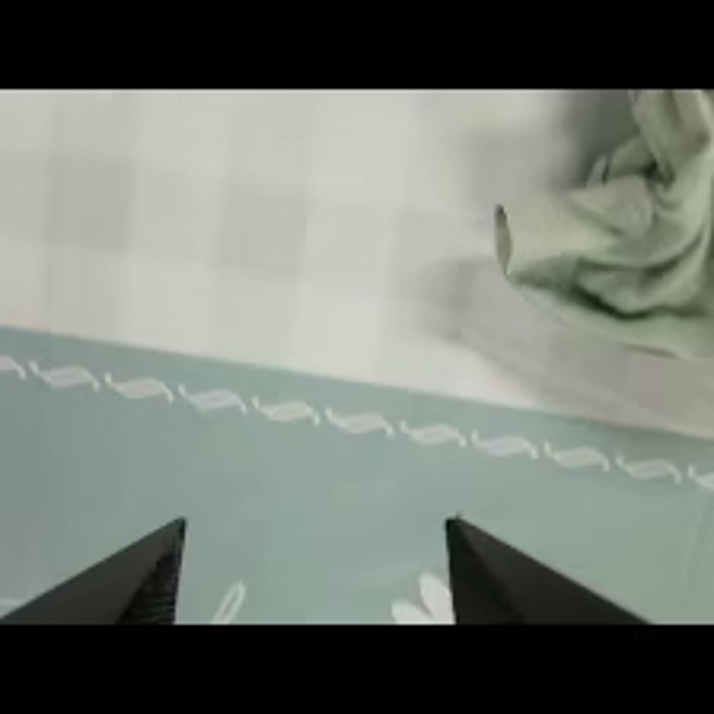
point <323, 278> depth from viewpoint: 14 in.
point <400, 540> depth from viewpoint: 15 in.
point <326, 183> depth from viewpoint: 14 in.
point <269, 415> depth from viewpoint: 14 in.
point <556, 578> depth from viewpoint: 6 in.
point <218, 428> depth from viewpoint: 14 in.
